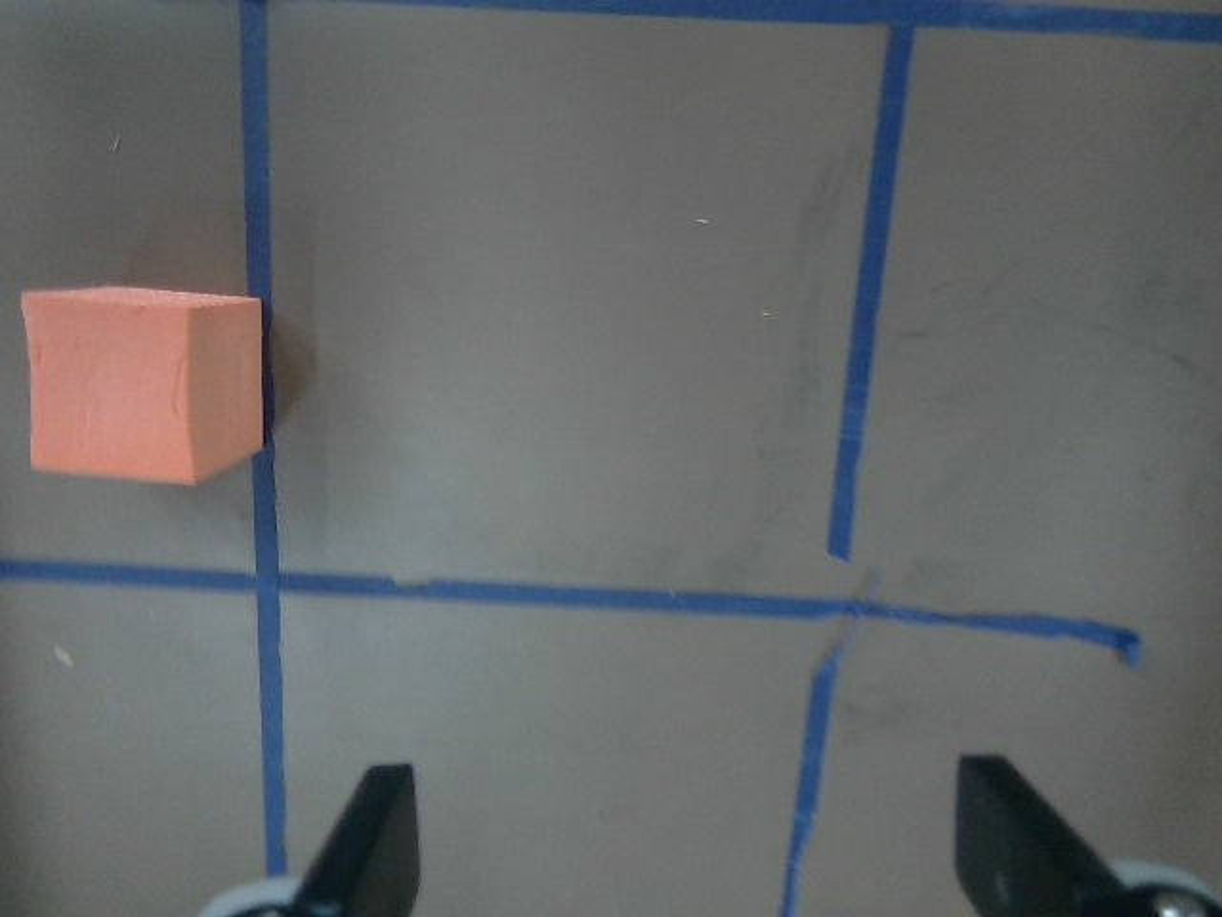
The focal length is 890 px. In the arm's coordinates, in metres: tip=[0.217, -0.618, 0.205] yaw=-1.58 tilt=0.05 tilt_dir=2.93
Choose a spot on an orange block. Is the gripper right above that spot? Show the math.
Orange block: pixel (146, 377)
Spot straight below the gripper: (652, 518)
Offset right in the picture ≈ -0.173 m
Offset up in the picture ≈ 0.067 m
Picture right, in the arm's axes = (cos(yaw), sin(yaw)) = (cos(-1.58), sin(-1.58)) = (-0.009, -1.000)
Picture up, in the arm's axes = (-sin(yaw), cos(yaw)) = (1.000, -0.009)
Move = offset right × picture right + offset up × picture up = -0.173 × (-0.009, -1.000) + 0.067 × (1.000, -0.009) = (0.069, 0.172) m
Goal = tip + move = (0.217, -0.618) + (0.069, 0.172) = (0.286, -0.446) m
Distance to move = √(0.069² + 0.172²) = 0.185 m
Lined up (within 0.02 m)? 0.185 ≥ 0.02, so no
